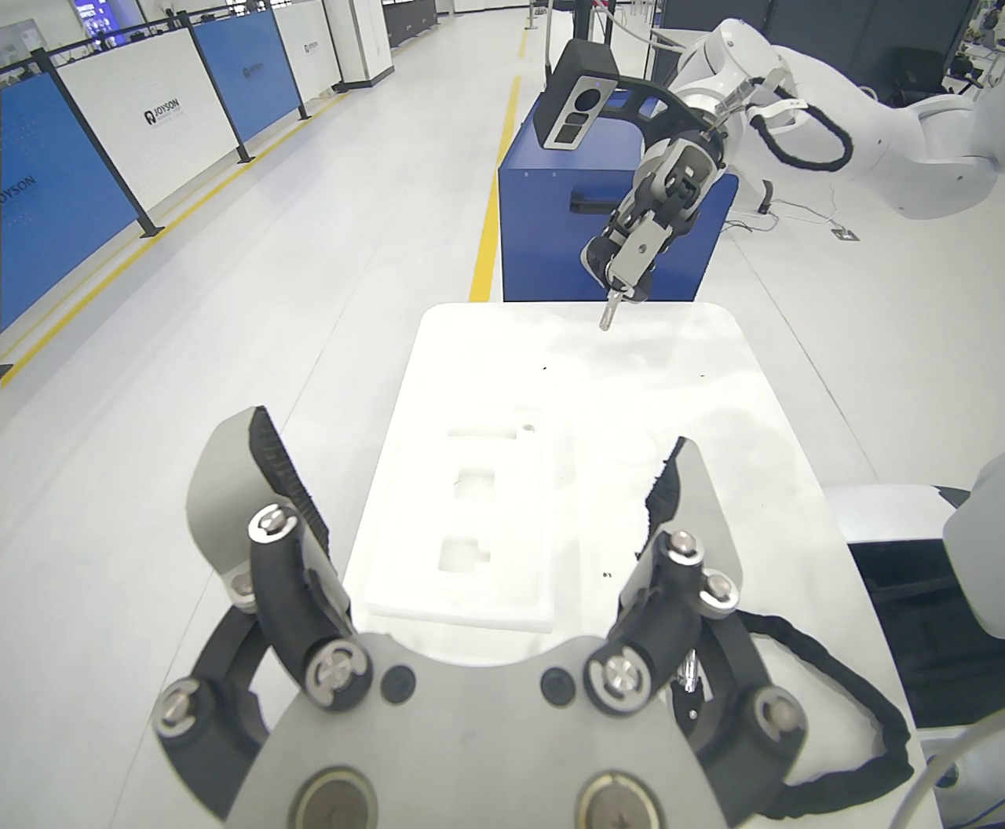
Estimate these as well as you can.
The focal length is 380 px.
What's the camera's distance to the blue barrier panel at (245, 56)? 128.3 inches
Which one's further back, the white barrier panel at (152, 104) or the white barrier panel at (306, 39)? the white barrier panel at (306, 39)
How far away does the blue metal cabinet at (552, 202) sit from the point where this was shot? 26.9 inches
